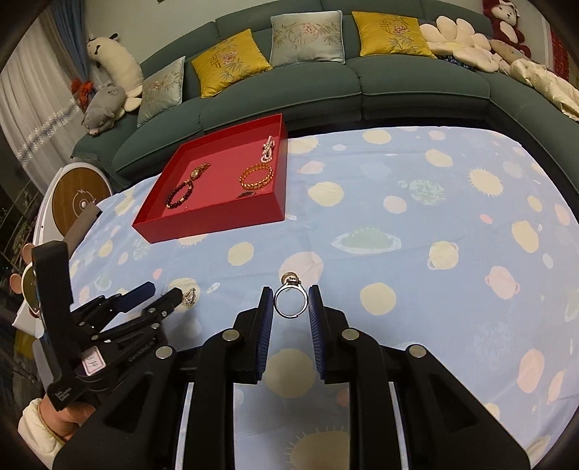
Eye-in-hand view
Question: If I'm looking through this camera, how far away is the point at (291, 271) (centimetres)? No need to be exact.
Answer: around 23 centimetres

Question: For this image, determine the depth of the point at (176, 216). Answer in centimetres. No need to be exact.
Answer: around 27 centimetres

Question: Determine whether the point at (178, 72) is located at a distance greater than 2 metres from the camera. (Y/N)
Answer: N

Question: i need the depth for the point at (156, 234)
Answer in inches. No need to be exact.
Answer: around 12 inches

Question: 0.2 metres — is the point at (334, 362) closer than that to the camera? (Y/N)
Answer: Y

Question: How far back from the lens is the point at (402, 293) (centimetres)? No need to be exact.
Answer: around 18 centimetres

